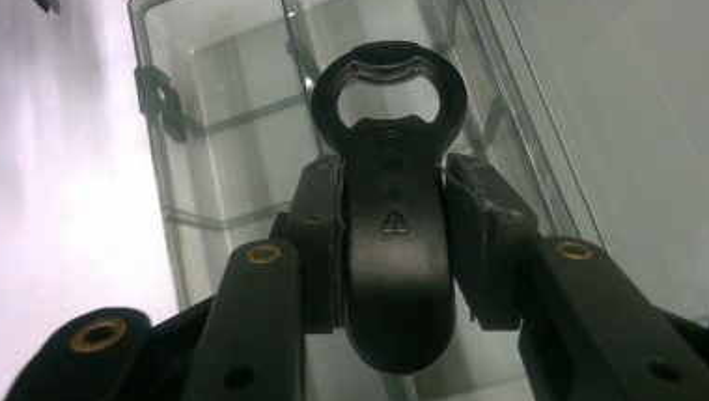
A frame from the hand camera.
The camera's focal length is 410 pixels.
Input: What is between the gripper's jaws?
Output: The black bottle opener is between the gripper's jaws.
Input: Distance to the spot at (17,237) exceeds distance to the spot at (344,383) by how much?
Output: 0.05 m.
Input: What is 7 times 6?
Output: Seven times six is 42.
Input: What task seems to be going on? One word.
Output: Sorting
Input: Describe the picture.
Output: A black gripper holds a black bottle opener above a clear box with dividers on a pale surface.
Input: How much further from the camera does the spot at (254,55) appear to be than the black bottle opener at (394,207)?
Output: 0.11 m.
